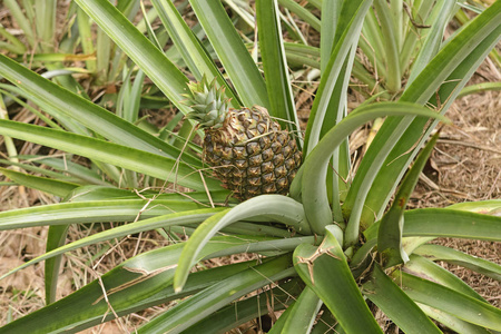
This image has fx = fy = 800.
Looking at the pineapple crown near column 207, row 104, how wide is it? Tell me briefly.
Answer: Edge to edge, the pineapple crown near column 207, row 104 spans 56 mm.
How far into the scene is the pineapple crown near column 207, row 104, counting from the camera? Tell me briefly.
Answer: The z-distance from the camera to the pineapple crown near column 207, row 104 is 1061 mm.
Would you mind estimating how wide the pineapple near column 243, row 144 is? Tell me briefly.
Answer: In reality, the pineapple near column 243, row 144 is 107 mm wide.
How long is the pineapple near column 243, row 144 in reality? Tell me briefly.
Answer: Tip to tip, the pineapple near column 243, row 144 measures about 201 mm.
distance camera the pineapple near column 243, row 144
Tell me briefly.
Answer: The distance from the camera to the pineapple near column 243, row 144 is 1077 mm.
